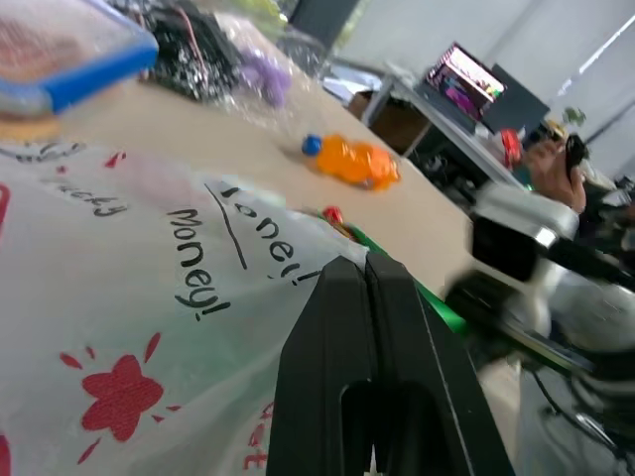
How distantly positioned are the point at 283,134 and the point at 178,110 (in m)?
0.143

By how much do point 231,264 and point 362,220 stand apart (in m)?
0.390

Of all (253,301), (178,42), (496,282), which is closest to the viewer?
(253,301)

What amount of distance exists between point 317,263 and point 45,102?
0.790 feet

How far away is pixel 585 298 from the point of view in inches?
10.02

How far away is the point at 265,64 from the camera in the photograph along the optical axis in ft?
1.787

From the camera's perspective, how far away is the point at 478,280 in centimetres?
21.9

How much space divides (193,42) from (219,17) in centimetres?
10.1

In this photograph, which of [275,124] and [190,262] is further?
[275,124]

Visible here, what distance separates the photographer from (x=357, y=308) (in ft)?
0.238

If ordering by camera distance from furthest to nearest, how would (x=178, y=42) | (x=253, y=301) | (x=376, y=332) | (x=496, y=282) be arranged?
1. (x=178, y=42)
2. (x=496, y=282)
3. (x=253, y=301)
4. (x=376, y=332)

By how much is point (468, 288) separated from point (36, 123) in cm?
31.5

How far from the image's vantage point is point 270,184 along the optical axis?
435 mm

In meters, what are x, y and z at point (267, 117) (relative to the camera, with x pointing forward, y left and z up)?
(0.519, 0.067, 0.162)

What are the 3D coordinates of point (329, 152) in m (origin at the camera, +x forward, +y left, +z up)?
(0.482, -0.015, 0.107)

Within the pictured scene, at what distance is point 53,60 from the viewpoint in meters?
0.269

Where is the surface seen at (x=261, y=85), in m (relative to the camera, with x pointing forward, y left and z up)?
(0.541, 0.079, 0.214)

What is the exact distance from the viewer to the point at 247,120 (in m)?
0.498

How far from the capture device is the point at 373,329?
71 millimetres

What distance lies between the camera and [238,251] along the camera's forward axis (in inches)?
4.45

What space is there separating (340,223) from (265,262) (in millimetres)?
319

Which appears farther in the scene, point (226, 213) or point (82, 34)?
point (82, 34)
